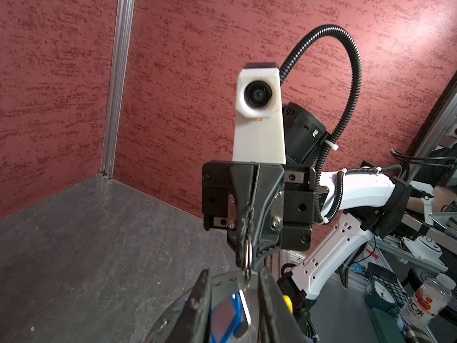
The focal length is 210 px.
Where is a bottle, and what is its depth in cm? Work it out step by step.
Pixel: (432, 297)
Endpoints: (408, 321), (450, 278)
Size in pixels = sqrt((450 - 408)**2 + (321 - 278)**2) = 60 px
Real size ~ 17.8 cm
Distance from the camera = focal length * real size / size in pixels = 210 * 17.8 / 60 = 62.3 cm
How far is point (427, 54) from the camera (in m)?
0.581
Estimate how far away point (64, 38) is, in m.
0.550
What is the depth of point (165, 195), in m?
0.887
